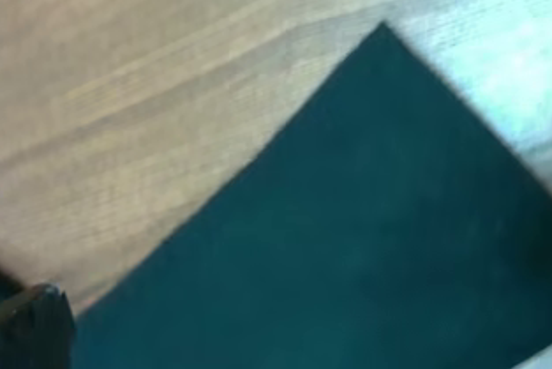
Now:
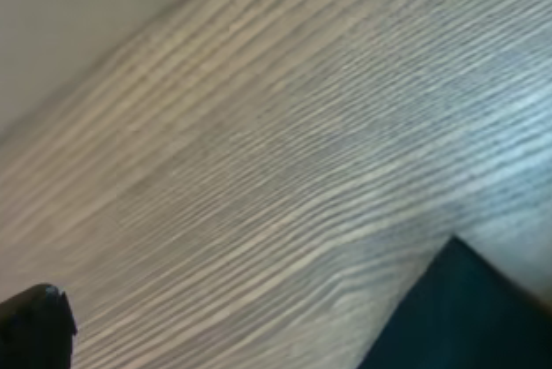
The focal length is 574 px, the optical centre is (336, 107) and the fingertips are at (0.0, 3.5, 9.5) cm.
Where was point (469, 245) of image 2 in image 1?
[394, 33]
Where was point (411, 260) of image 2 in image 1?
[352, 39]
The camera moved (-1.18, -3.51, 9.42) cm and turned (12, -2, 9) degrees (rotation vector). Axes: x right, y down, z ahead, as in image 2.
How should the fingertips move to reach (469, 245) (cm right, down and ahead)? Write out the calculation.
Same point in image 1: (394, 33)
Lens distortion: small
With the camera's turn undone = (394, 33) rotated by (-12, 2, -9) degrees = (411, 143)
Shift in y = 143 − 245 = -102 px
Pixels from centre = 143 − 107 = 36 px
Depth = (focal length × move down − pixels from centre × move ahead) / shift = (574 × (-3.51) − 36 × 9.42) / (-102) = (-2014.74 − 339.12) / (-102) = -2353.86 / (-102) = 23.1 cm
Right of the camera = (x − centre x) × depth / focal length = (469 − 336) × 23.1 / 574 = 5.4 cm
Down from the camera = (y − centre y) × depth / focal length = (245 − 107) × 23.1 / 574 = 5.6 cm
From the fingertips = (right, down, depth) − fingertips = (5.4, 5.6, 23.1) − (0.0, 3.5, 9.5) = (5.4, 2.1, 13.6) cm
Between the fingers? no
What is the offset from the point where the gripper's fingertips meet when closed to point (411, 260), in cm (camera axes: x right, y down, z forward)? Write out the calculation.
Same point in image 1: (352, 39)
Lens distortion: small
With the camera's turn undone = (352, 39) rotated by (-12, 2, -9) degrees = (371, 156)
Shift in y = 156 − 260 = -104 px
Pixels from centre = 156 − 107 = 49 px
Depth = (focal length × move down − pixels from centre × move ahead) / shift = (574 × (-3.51) − 49 × 9.42) / (-104) = (-2014.74 − 461.58) / (-104) = -2476.32 / (-104) = 23.8 cm
Right of the camera = (x − centre x) × depth / focal length = (411 − 336) × 23.8 / 574 = 3.1 cm
Down from the camera = (y − centre y) × depth / focal length = (260 − 107) × 23.8 / 574 = 6.3 cm
From the fingertips = (right, down, depth) − fingertips = (3.1, 6.3, 23.8) − (0.0, 3.5, 9.5) = (3.1, 2.8, 14.3) cm
Between the fingers? no
